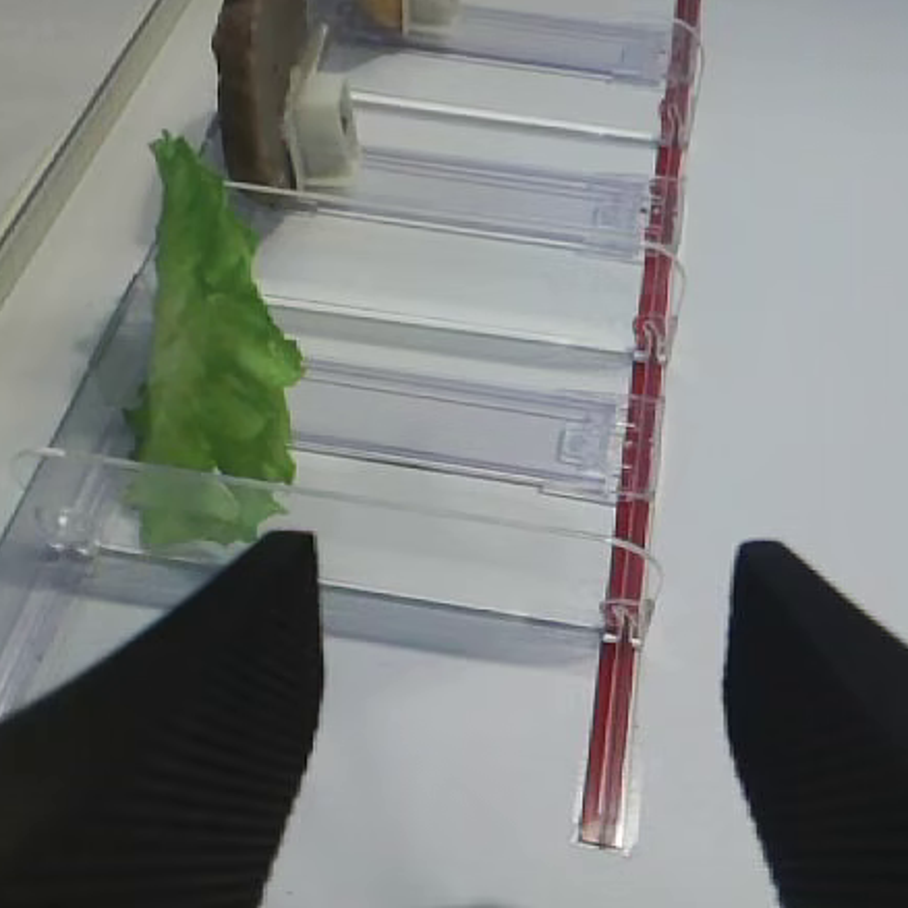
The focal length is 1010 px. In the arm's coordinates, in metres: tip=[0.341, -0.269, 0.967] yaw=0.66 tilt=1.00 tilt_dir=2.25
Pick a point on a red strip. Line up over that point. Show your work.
Red strip: pixel (618, 664)
Going straight down, the gripper lands at: (551, 861)
Gap right in the image ≈ 0.020 m
Gap up in the image ≈ 0.053 m
Image right, in the arm's axes = (cos(yaw), sin(yaw)) = (cos(0.66), sin(0.66)) = (0.790, 0.613)
Image up, in the arm's axes = (-sin(yaw), cos(yaw)) = (-0.613, 0.790)
Move = gap right × image right + gap up × image up = 0.020 × (0.790, 0.613) + 0.053 × (-0.613, 0.790) = (-0.017, 0.054) m
Target = tip + move = (0.341, -0.269) + (-0.017, 0.054) = (0.324, -0.215) m
Distance to move = √((-0.017)² + 0.054²) = 0.057 m
Lined up already (within 0.02 m)? 0.057 ≥ 0.02, so no
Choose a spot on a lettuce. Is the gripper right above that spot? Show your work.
Lettuce: pixel (212, 411)
Going straight down, the gripper lands at: (551, 861)
Gap right in the image ≈ -0.090 m
Gap up in the image ≈ 0.101 m
Image right, in the arm's axes = (cos(yaw), sin(yaw)) = (cos(0.66), sin(0.66)) = (0.790, 0.613)
Image up, in the arm's axes = (-sin(yaw), cos(yaw)) = (-0.613, 0.790)
Move = gap right × image right + gap up × image up = -0.090 × (0.790, 0.613) + 0.101 × (-0.613, 0.790) = (-0.133, 0.025) m
Target = tip + move = (0.341, -0.269) + (-0.133, 0.025) = (0.208, -0.244) m
Distance to move = √((-0.133)² + 0.025²) = 0.135 m
Lined up (within 0.02 m)? 0.135 ≥ 0.02, so no
